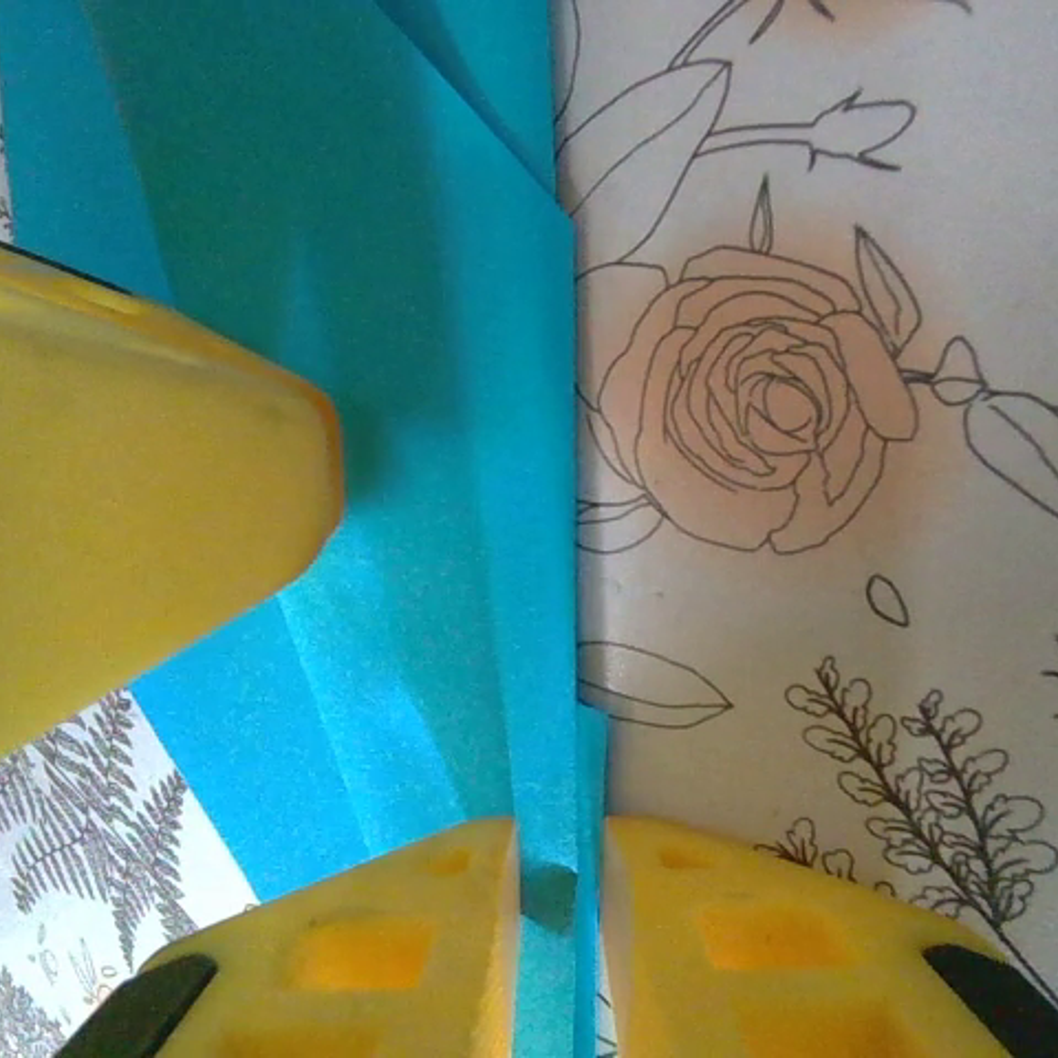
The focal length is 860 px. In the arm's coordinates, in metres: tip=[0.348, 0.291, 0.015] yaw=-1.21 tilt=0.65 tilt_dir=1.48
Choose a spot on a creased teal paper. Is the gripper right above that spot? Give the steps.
Creased teal paper: pixel (349, 225)
Spot straight below the gripper: (564, 856)
Gap right in the picture ≈ -0.023 m
Gap up in the picture ≈ 0.067 m
Picture right, in the arm's axes = (cos(yaw), sin(yaw)) = (cos(-1.21), sin(-1.21)) = (0.353, -0.936)
Picture up, in the arm's axes = (-sin(yaw), cos(yaw)) = (0.936, 0.353)
Move = gap right * picture right + gap up * picture up = -0.023 * (0.353, -0.936) + 0.067 * (0.936, 0.353) = (0.055, 0.045) m
Target = tip + move = (0.348, 0.291) + (0.055, 0.045) = (0.403, 0.336) m
Distance to move = sqrt(0.055^2 + 0.045^2) = 0.071 m
Lined up (within 0.02 m)? 0.071 >= 0.02, so no
